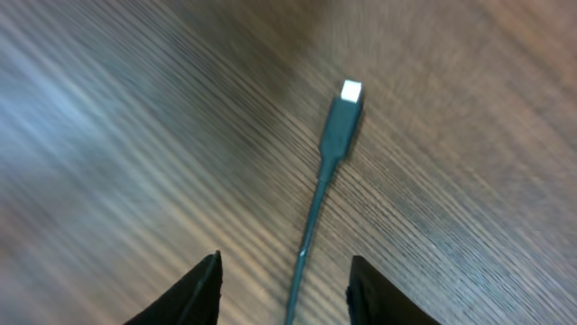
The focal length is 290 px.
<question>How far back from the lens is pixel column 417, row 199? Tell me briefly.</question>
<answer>12.3 cm from the camera.</answer>
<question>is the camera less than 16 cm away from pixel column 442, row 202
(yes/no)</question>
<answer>Yes</answer>
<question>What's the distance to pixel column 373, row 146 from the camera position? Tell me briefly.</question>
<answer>Looks like 12.1 cm.</answer>
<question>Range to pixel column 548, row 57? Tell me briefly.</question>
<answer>Around 10.9 cm.</answer>
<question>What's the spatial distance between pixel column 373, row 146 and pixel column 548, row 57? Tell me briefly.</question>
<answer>Around 7.2 cm, point to point.</answer>
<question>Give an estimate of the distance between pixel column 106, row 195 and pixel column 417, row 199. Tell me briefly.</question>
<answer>Best guess: 14.1 cm.</answer>
